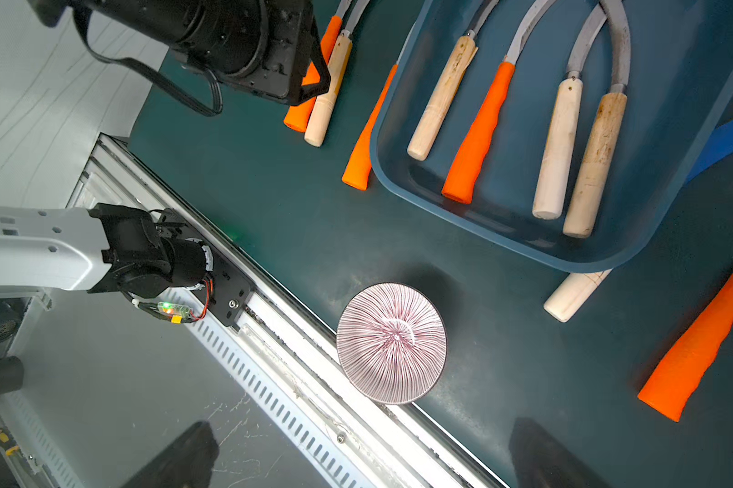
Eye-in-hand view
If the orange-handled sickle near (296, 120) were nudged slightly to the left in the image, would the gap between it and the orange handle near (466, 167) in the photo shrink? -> No
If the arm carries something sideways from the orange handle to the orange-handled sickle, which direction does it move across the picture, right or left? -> Left
